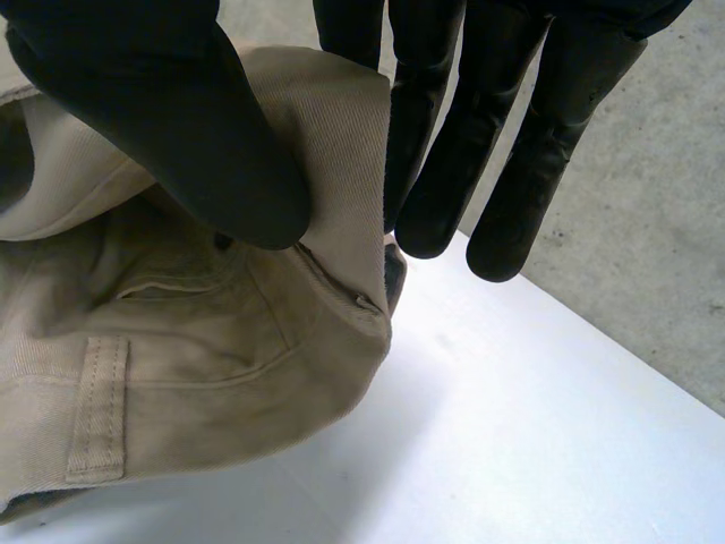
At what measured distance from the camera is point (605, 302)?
2.003 ft

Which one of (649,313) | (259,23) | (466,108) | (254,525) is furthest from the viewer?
(259,23)

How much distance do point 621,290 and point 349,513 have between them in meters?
0.55

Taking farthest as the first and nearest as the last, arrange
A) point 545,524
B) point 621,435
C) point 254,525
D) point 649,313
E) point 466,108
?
point 649,313 > point 621,435 > point 545,524 > point 254,525 > point 466,108

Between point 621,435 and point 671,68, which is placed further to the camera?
point 671,68

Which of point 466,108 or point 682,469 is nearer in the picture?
point 466,108

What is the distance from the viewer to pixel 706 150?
52.9 centimetres

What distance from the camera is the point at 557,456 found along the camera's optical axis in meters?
0.30

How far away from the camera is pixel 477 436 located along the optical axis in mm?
274

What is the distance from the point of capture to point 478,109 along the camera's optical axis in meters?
0.12

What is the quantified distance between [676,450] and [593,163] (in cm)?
35.9

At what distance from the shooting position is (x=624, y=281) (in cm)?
59.5

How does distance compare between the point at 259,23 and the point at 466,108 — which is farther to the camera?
the point at 259,23

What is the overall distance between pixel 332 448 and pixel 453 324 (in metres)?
0.20

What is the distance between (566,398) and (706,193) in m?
0.36

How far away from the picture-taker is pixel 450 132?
0.13m

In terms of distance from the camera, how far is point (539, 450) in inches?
11.53

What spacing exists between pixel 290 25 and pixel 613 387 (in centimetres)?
74.3

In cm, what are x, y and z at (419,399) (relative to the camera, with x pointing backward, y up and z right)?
(-28.1, -8.3, 3.9)

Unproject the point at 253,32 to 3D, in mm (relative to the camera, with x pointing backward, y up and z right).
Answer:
(-823, 438, -196)

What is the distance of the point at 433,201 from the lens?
0.12 metres

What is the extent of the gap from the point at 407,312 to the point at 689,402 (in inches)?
16.72

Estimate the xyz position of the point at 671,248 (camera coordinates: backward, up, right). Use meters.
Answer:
(-0.563, 0.025, 0.398)
